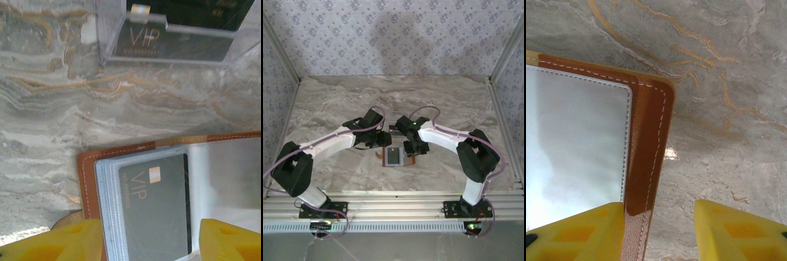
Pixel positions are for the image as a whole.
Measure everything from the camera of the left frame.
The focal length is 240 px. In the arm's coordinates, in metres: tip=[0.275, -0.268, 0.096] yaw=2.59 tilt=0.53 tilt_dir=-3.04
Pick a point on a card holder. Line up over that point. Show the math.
Card holder: at (225, 179)
Going straight down, the gripper lands at: (107, 185)
Error right in the image ≈ 0.097 m
Error up in the image ≈ -0.007 m (as if seen from straight overhead; perspective puts the point's pixel above the landing spot)
Image right, in the arm's axes = (cos(yaw), sin(yaw)) = (cos(2.59), sin(2.59)) = (-0.852, 0.524)
Image up, in the arm's axes = (-sin(yaw), cos(yaw)) = (-0.524, -0.852)
Move = error right * image right + error up * image up = 0.097 * (-0.852, 0.524) + (-0.007) * (-0.524, -0.852) = (-0.079, 0.057) m
New position = tip + move = (0.275, -0.268) + (-0.079, 0.057) = (0.196, -0.211) m
Length of the move = sqrt((-0.079)^2 + 0.057^2) = 0.097 m
Lined up before the move (within 0.02 m)? 0.097 >= 0.02, so no
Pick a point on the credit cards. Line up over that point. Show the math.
Credit cards: at (153, 215)
Going straight down, the gripper lands at: (107, 185)
Error right in the image ≈ 0.034 m
Error up in the image ≈ -0.027 m
Image right, in the arm's axes = (cos(yaw), sin(yaw)) = (cos(2.59), sin(2.59)) = (-0.852, 0.524)
Image up, in the arm's axes = (-sin(yaw), cos(yaw)) = (-0.524, -0.852)
Move = error right * image right + error up * image up = 0.034 * (-0.852, 0.524) + (-0.027) * (-0.524, -0.852) = (-0.015, 0.041) m
New position = tip + move = (0.275, -0.268) + (-0.015, 0.041) = (0.260, -0.227) m
Length of the move = sqrt((-0.015)^2 + 0.041^2) = 0.044 m
Lined up before the move (within 0.02 m)? 0.044 >= 0.02, so no
